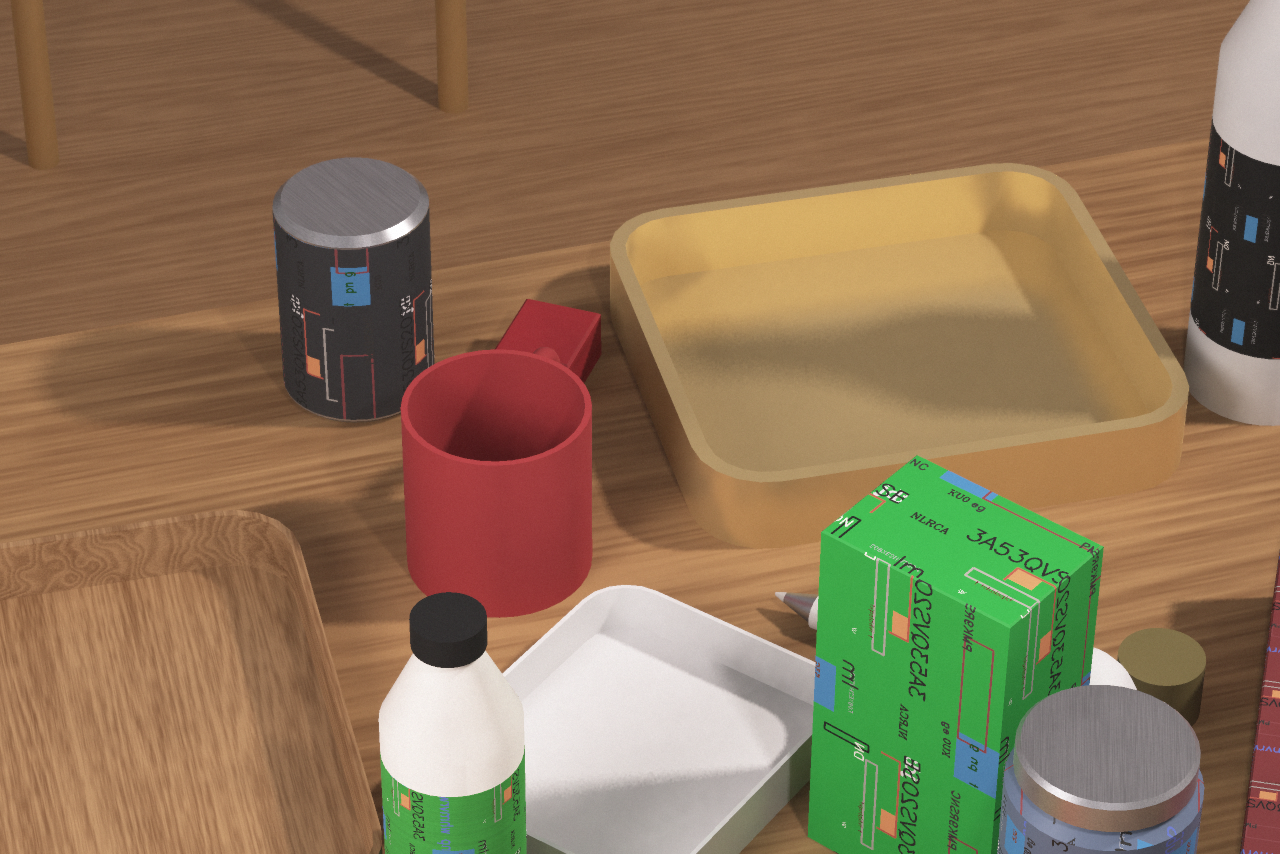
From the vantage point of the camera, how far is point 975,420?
1.85m

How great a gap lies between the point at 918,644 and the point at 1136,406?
38.0 centimetres

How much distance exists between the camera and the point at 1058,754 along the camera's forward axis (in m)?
1.45

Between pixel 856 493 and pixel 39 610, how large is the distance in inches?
14.86

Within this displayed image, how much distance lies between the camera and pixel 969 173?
195.3 cm

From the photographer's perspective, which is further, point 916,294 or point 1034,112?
point 1034,112

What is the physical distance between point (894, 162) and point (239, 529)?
1800mm

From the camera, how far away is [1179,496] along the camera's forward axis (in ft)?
5.94

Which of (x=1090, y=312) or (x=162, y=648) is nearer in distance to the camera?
(x=162, y=648)

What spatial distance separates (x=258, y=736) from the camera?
1.67 m

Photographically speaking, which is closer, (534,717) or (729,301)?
(534,717)

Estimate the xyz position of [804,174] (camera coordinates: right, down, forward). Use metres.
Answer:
(0.149, -0.228, 3.460)

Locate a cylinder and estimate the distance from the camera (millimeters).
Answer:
(1166,668), 1668 millimeters

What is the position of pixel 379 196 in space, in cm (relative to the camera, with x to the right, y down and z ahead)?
(-12.3, -10.9, 181.0)

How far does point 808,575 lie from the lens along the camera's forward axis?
176.2cm

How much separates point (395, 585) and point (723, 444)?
183 millimetres

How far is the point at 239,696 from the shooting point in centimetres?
169.0

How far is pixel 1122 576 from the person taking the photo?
176.3 centimetres

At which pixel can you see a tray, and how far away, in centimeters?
(891,348), 189.6 centimeters
